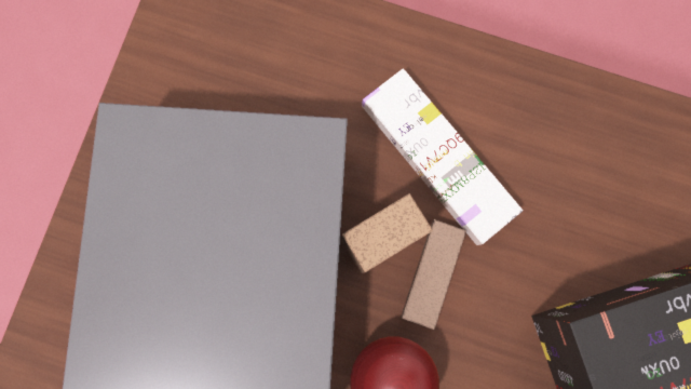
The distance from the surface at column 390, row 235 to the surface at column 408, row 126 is 8 centimeters.
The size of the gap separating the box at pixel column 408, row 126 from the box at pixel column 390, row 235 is 2 centimeters.
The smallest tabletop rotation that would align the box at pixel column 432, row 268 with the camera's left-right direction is 71°.
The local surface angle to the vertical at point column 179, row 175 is 90°.
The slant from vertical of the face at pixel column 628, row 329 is 90°.
